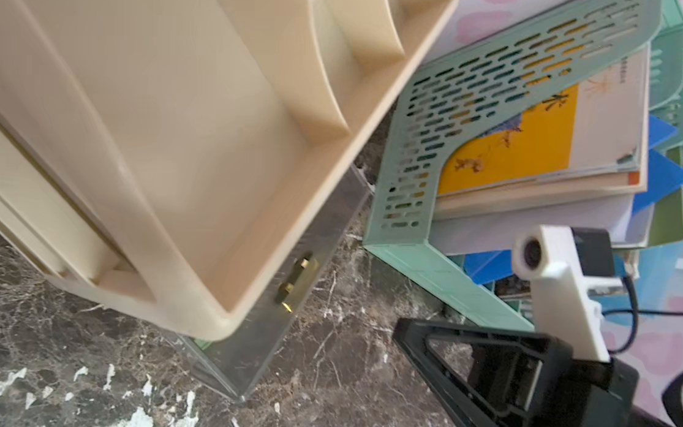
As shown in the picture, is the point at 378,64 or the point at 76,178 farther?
the point at 378,64

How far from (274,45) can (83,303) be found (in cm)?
26.9

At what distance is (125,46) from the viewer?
0.12 metres

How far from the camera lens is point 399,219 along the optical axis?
1.775ft

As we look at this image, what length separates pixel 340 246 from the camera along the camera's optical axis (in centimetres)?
53.2

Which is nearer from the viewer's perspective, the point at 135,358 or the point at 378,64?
the point at 378,64

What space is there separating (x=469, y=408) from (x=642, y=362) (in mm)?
652

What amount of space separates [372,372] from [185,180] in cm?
47.8

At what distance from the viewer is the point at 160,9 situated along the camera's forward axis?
0.13 m

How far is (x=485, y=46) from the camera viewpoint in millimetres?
568

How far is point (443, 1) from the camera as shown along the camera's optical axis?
226 millimetres

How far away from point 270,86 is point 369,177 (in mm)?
422

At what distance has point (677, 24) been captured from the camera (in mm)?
530

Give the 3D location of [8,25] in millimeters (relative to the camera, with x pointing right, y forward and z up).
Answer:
(-57, 60, 31)

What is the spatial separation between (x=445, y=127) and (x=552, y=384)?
0.35 meters

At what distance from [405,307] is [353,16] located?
0.49m

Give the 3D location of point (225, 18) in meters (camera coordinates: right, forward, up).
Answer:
(-0.044, 0.150, 0.069)

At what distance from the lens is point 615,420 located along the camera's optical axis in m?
0.24

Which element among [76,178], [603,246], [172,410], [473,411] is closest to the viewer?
[76,178]

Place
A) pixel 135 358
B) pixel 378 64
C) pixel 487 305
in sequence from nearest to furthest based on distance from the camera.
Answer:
pixel 378 64 < pixel 135 358 < pixel 487 305

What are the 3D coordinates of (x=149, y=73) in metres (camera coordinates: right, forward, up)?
(-0.065, 0.129, 0.045)

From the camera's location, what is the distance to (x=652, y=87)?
1.683 ft

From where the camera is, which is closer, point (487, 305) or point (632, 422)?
point (632, 422)
